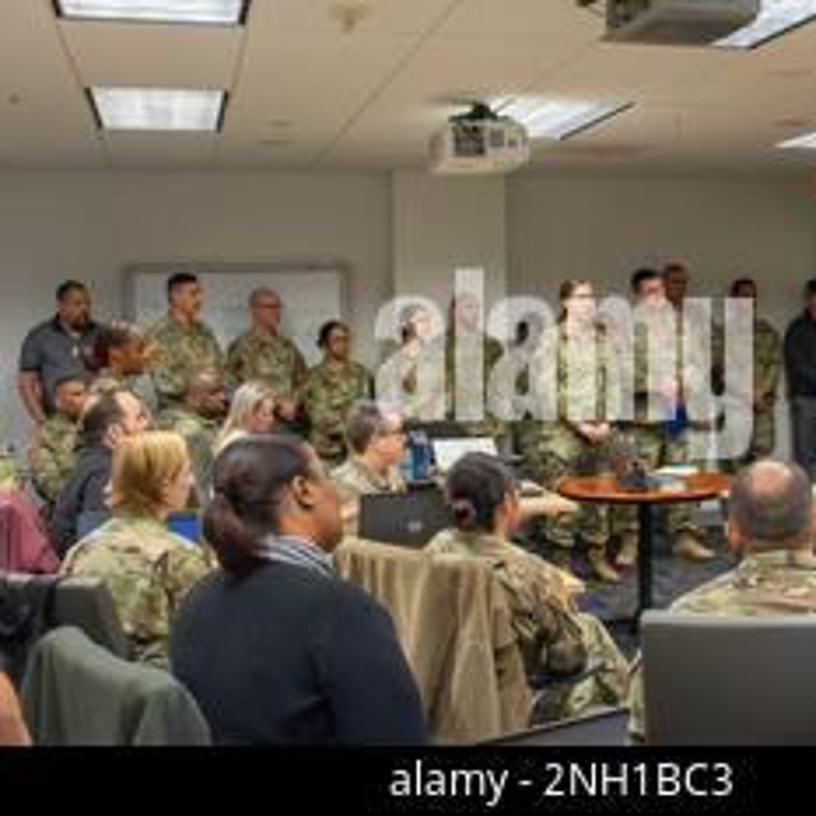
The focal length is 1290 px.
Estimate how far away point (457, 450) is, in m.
5.63
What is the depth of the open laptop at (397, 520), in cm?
394.1
